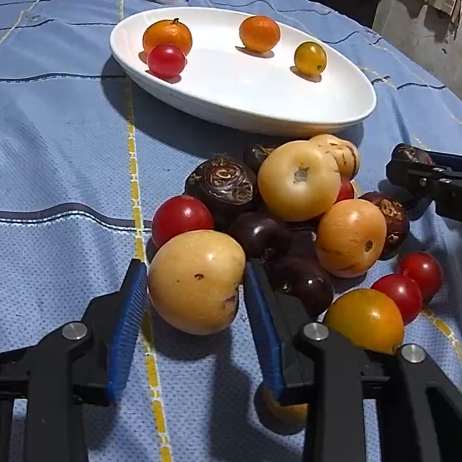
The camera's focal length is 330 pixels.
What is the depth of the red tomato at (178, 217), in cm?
15.1
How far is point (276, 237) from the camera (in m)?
0.153
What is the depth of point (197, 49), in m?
0.336
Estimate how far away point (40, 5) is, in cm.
45.0
